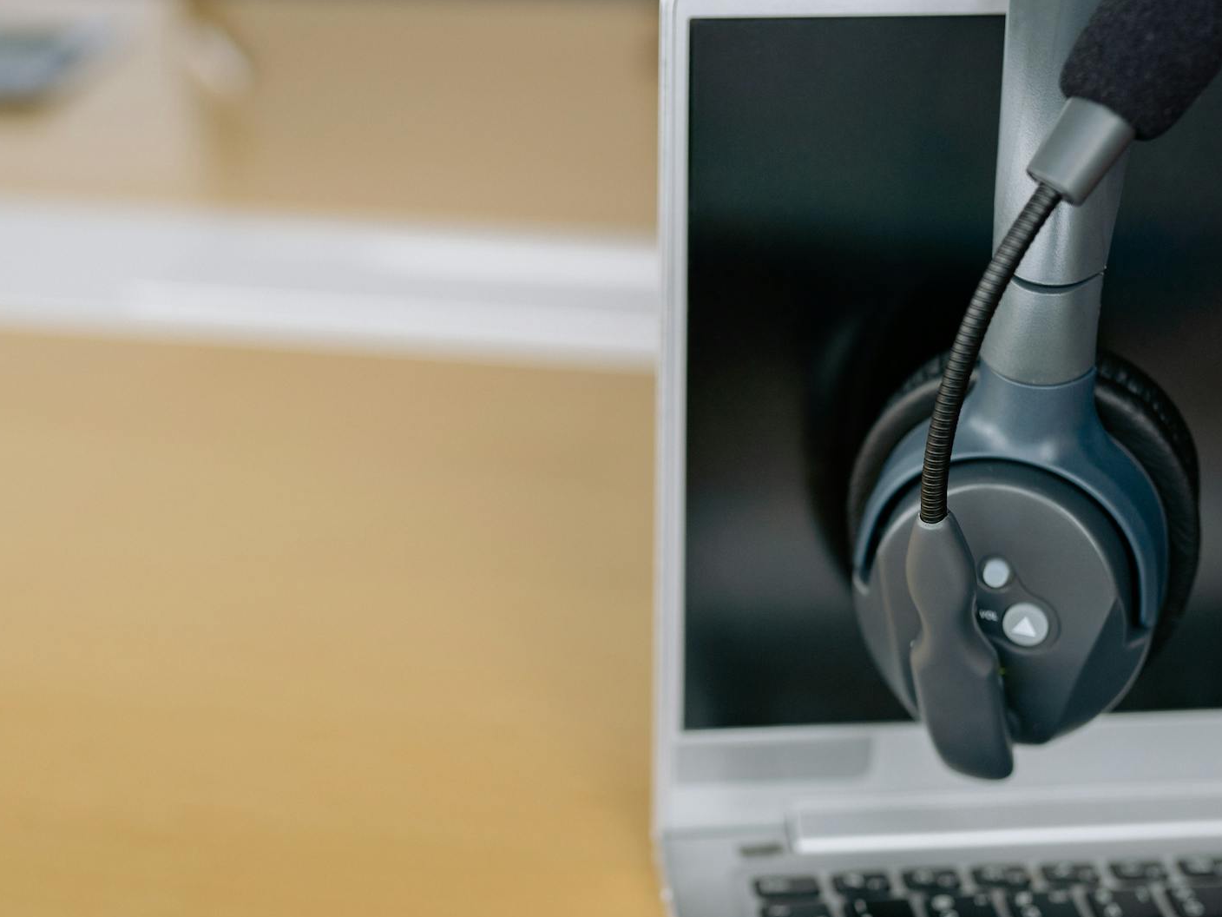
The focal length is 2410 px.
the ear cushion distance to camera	0.53 metres
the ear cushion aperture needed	0.07 metres
